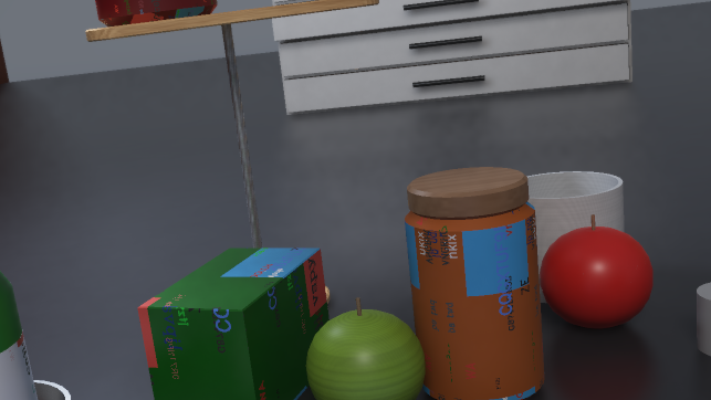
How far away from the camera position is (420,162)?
1.212 meters

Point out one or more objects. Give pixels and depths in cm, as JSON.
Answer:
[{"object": "box", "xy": [234, 340], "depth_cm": 46.2}, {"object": "jar", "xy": [476, 286], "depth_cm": 45.9}]

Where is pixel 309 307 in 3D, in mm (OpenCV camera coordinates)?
(-30, 69, 539)

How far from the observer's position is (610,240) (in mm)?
560

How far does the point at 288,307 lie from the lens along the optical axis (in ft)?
1.671

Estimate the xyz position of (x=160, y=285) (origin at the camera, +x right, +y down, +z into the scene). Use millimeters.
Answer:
(-182, 80, 778)

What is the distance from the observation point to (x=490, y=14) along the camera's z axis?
176.2cm

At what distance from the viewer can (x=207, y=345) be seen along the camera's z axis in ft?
1.539

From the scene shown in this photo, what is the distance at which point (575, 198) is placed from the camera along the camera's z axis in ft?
2.004

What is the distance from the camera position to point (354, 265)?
0.775 meters

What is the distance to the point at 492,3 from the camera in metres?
1.756

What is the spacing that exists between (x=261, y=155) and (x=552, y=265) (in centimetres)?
92.1

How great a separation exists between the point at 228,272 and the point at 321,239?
1.155ft
